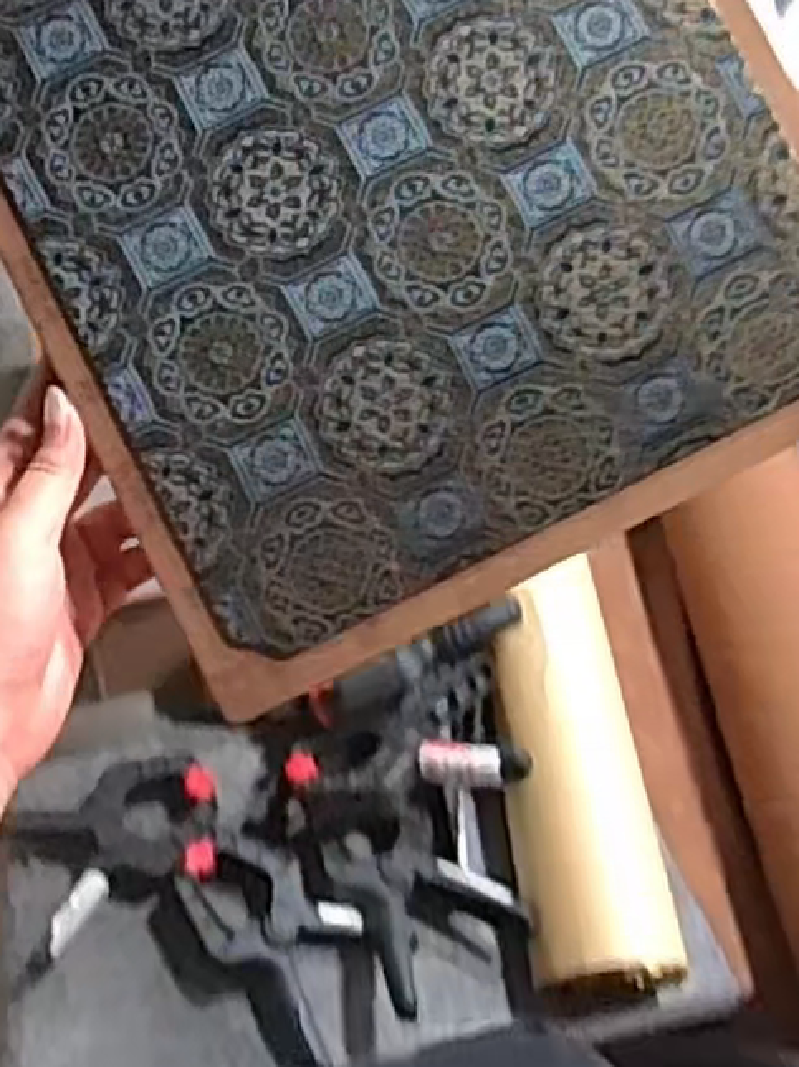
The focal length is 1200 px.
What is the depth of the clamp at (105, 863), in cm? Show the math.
Endpoints: (193, 756), (21, 985)
Actual size ≈ 20.0 cm
Apparent size = √((193 − 21)² + (985 − 756)²) = 286 px
Distance from the camera = focal length × actual size ÷ apparent size = 1200 × 20.0 ÷ 286 = 83.9 cm
